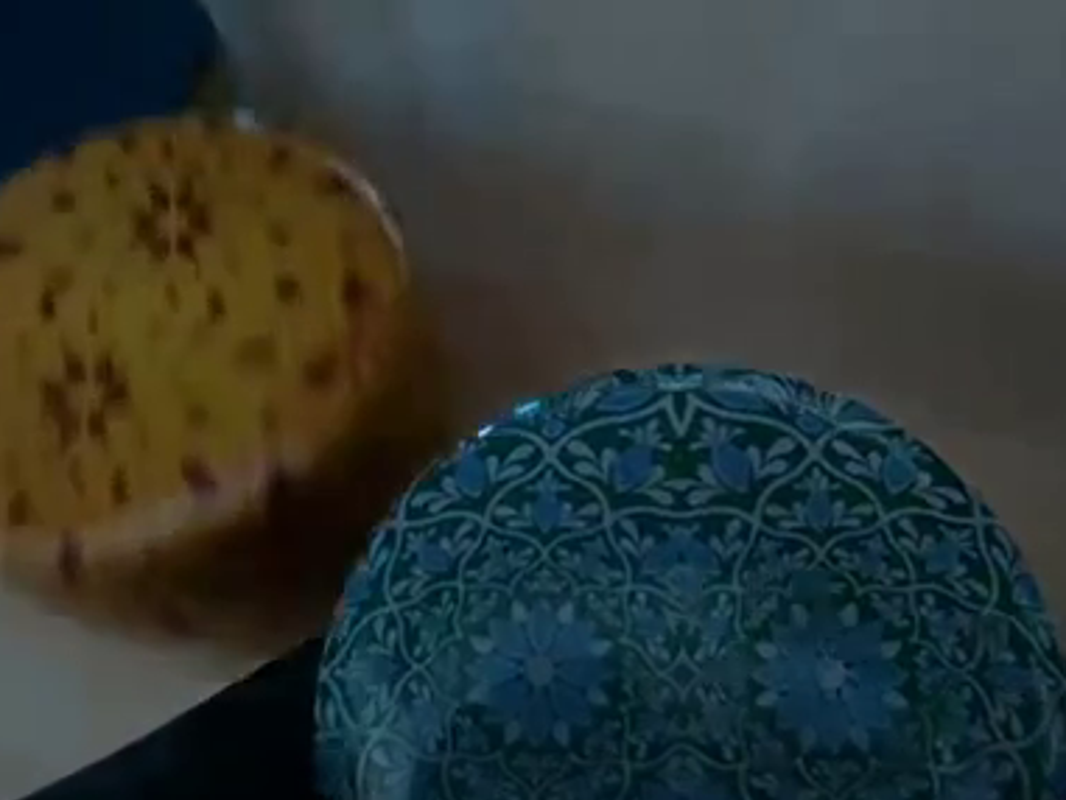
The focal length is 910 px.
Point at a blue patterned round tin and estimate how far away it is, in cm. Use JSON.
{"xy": [695, 675], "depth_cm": 7.1}
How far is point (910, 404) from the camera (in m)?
0.131
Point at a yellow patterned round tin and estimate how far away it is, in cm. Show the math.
Position in the image: (135, 339)
Edges: (24, 585), (316, 147)
Apparent size = √((316 − 24)² + (585 − 147)²) = 526 px
Real size ≈ 5.8 cm
Depth = focal length × real size / apparent size = 910 × 5.8 / 526 = 10.0 cm
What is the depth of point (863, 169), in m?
0.151
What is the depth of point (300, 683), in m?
0.082
